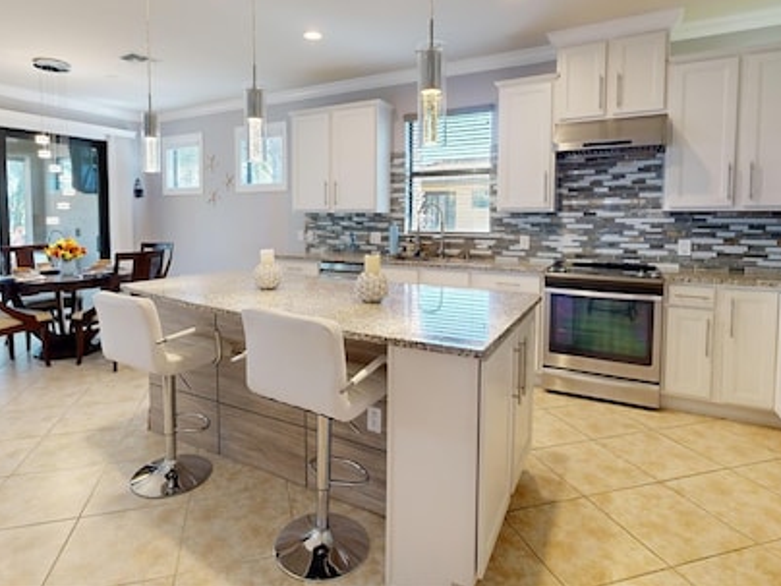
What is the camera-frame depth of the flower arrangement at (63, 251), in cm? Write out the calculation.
Opposite edges: (45, 249), (86, 249)
True span parallel to the image plane ≈ 37.3 cm
Span in pixels = 86 - 45 = 41 px
Focal length ≈ 480 px
Depth = focal length · true span / span in pixels = 480 · 37.3 / 41 = 436.7 cm
